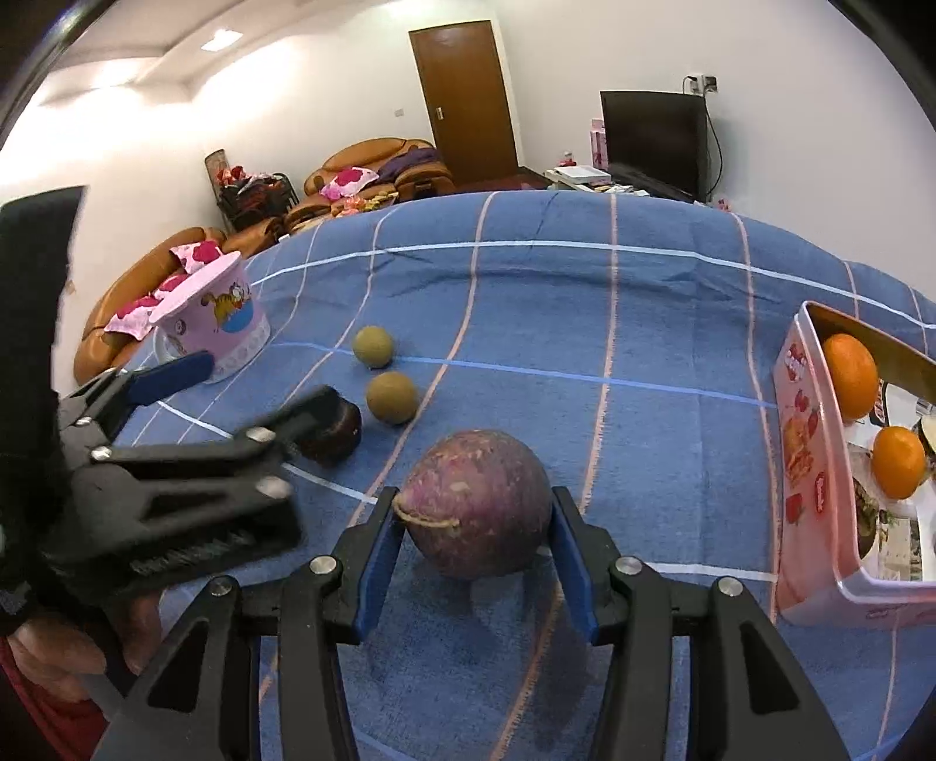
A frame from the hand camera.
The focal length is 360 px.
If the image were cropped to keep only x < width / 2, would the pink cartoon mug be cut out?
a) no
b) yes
a
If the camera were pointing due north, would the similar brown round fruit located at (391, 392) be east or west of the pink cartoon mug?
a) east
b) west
a
